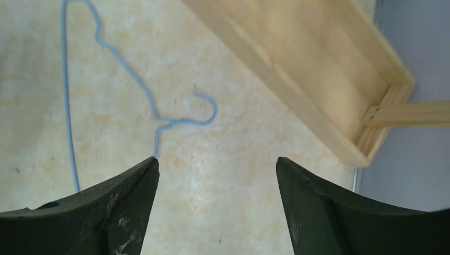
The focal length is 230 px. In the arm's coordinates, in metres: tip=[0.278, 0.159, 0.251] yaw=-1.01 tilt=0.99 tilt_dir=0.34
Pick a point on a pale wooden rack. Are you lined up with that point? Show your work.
Pale wooden rack: at (316, 50)
Where the gripper would land if lowered vertically: (176, 152)
Error right in the picture ~ 0.274 m
Error up in the picture ~ 0.205 m
Picture right, in the arm's axes = (cos(yaw), sin(yaw)) = (cos(-1.01), sin(-1.01)) = (0.532, -0.847)
Picture up, in the arm's axes = (-sin(yaw), cos(yaw)) = (0.847, 0.532)
Move = error right * picture right + error up * picture up = 0.274 * (0.532, -0.847) + 0.205 * (0.847, 0.532) = (0.319, -0.123) m
Target = tip + move = (0.278, 0.159) + (0.319, -0.123) = (0.597, 0.036) m
Distance to move = sqrt(0.319**2 + (-0.123)**2) = 0.342 m
Lined up (within 0.02 m)? 0.342 >= 0.02, so no
